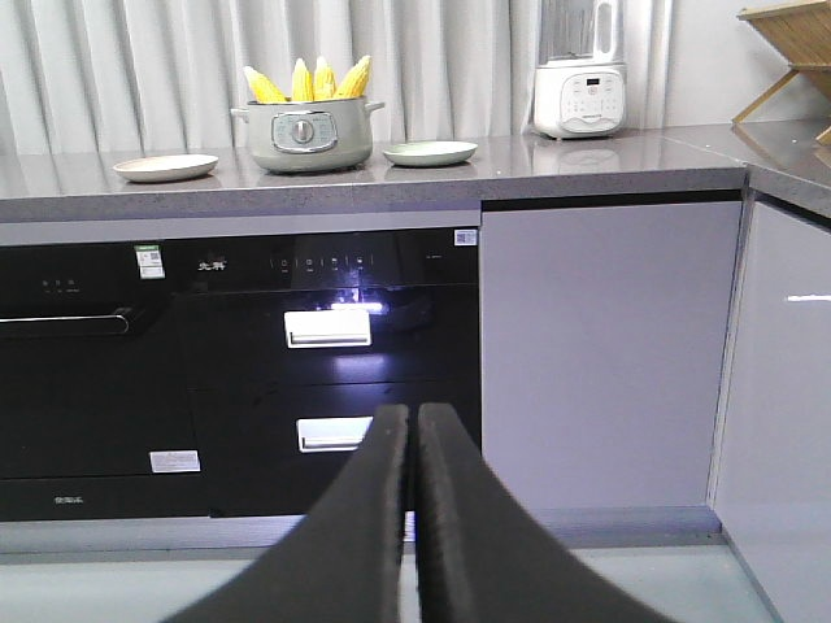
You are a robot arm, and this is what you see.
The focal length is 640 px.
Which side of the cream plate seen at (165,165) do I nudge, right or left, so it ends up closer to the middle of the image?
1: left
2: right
1
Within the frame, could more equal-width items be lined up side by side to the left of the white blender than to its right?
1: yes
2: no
1
